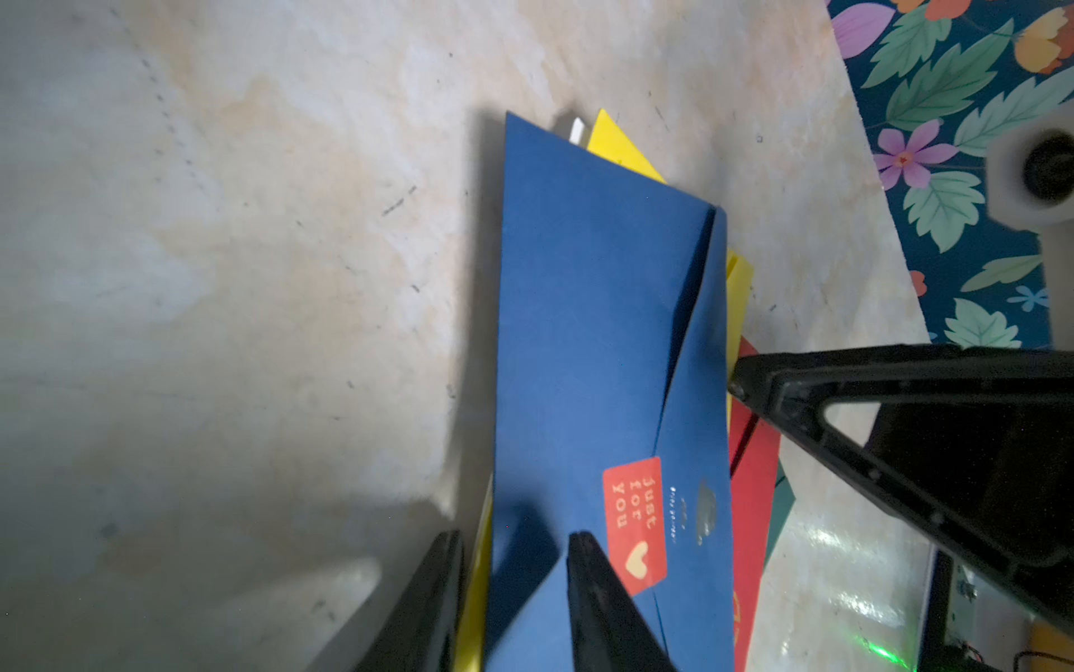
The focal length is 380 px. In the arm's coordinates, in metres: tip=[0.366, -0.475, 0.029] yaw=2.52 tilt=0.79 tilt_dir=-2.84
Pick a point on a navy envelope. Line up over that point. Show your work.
Navy envelope: at (580, 326)
Spot straight below the gripper: (521, 550)
Gap right in the picture ≈ 0.015 m
Gap up in the picture ≈ 0.054 m
Picture right, in the arm's axes = (cos(yaw), sin(yaw)) = (cos(2.52), sin(2.52)) = (-0.813, 0.582)
Picture up, in the arm's axes = (-sin(yaw), cos(yaw)) = (-0.582, -0.813)
Move = gap right · picture right + gap up · picture up = 0.015 · (-0.813, 0.582) + 0.054 · (-0.582, -0.813) = (-0.044, -0.035) m
Goal = tip + move = (0.366, -0.475) + (-0.044, -0.035) = (0.322, -0.510) m
Distance to move = √((-0.044)² + (-0.035)²) = 0.056 m
Lined up to begin with (within 0.02 m)? 0.056 ≥ 0.02, so no
